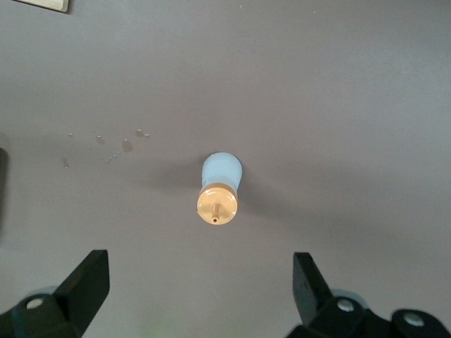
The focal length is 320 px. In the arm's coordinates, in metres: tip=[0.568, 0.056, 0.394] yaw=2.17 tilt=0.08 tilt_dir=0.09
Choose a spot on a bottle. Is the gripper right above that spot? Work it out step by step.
Bottle: at (218, 195)
Going straight down, the gripper lands at: (225, 135)
Offset right in the image ≈ -0.004 m
Offset up in the image ≈ -0.052 m
Image right, in the arm's axes = (cos(yaw), sin(yaw)) = (cos(2.17), sin(2.17)) = (-0.564, 0.826)
Image up, in the arm's axes = (-sin(yaw), cos(yaw)) = (-0.826, -0.564)
Move = offset right · image right + offset up · image up = -0.004 · (-0.564, 0.826) + (-0.052) · (-0.826, -0.564) = (0.045, 0.026) m
New position = tip + move = (0.568, 0.056) + (0.045, 0.026) = (0.613, 0.082) m
Distance to move = √(0.045² + 0.026²) = 0.052 m
Lined up (within 0.02 m)? 0.052 ≥ 0.02, so no
